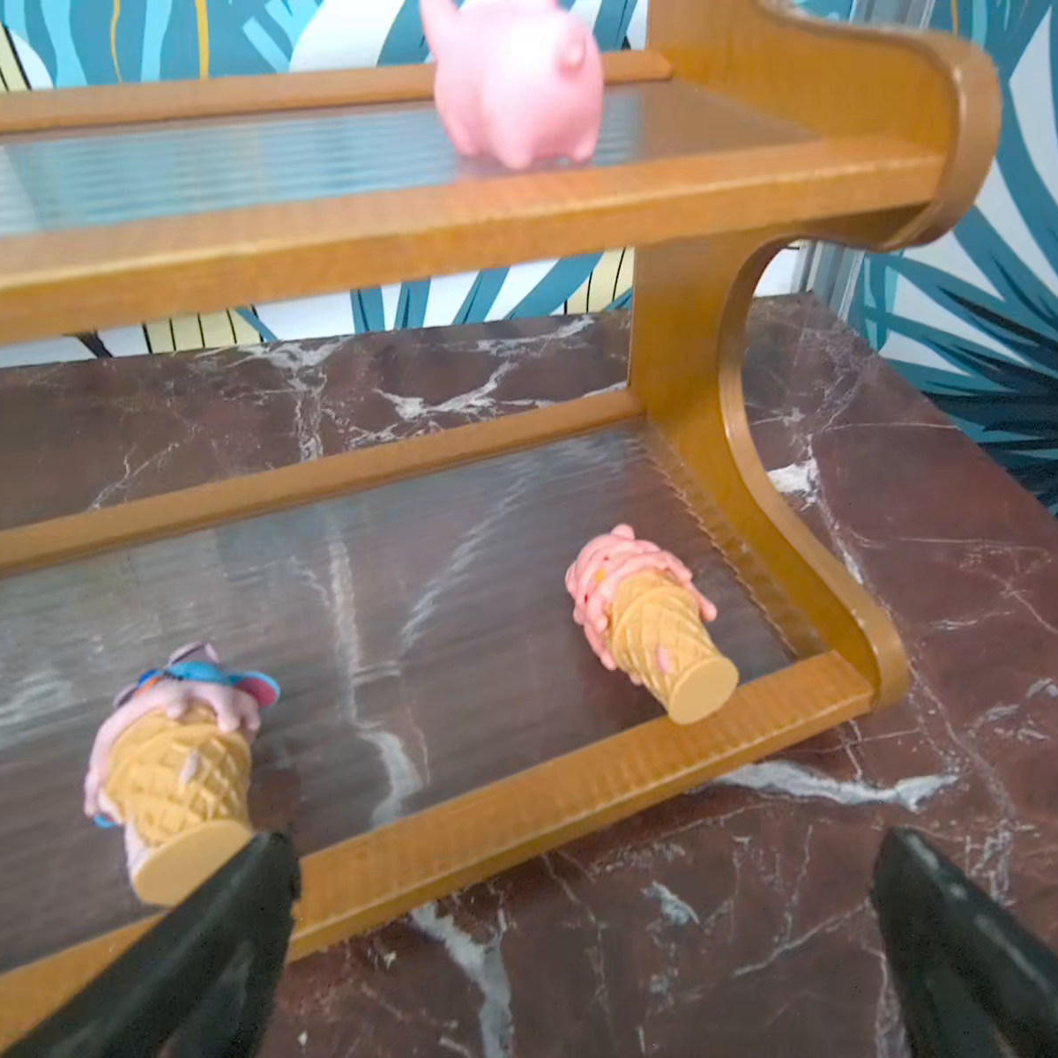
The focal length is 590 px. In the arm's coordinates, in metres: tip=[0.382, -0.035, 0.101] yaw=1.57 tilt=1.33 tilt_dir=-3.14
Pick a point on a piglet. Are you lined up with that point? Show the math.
Piglet: pixel (517, 93)
Going straight down, the gripper lands at: (584, 1016)
Error right in the image ≈ -0.015 m
Error up in the image ≈ 0.106 m
Image right, in the arm's axes = (cos(yaw), sin(yaw)) = (cos(1.57), sin(1.57)) = (0.001, 1.000)
Image up, in the arm's axes = (-sin(yaw), cos(yaw)) = (-1.000, 0.001)
Move = error right × image right + error up × image up = -0.015 × (0.001, 1.000) + 0.106 × (-1.000, 0.001) = (-0.106, -0.015) m
Target = tip + move = (0.382, -0.035) + (-0.106, -0.015) = (0.276, -0.050) m
Distance to move = √((-0.106)² + (-0.015)²) = 0.107 m
Lined up (within 0.02 m)? 0.107 ≥ 0.02, so no
